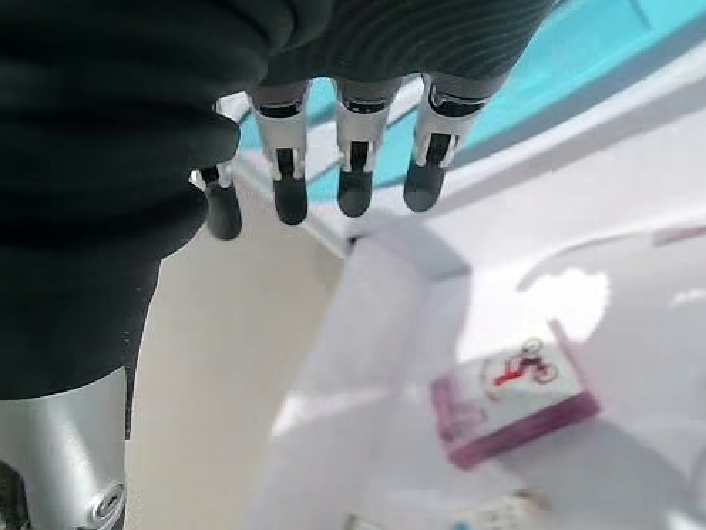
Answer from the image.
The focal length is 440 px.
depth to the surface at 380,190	40.5 cm
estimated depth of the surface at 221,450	60.8 cm
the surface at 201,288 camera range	63.5 cm
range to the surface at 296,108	12.0 cm
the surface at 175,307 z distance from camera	60.8 cm
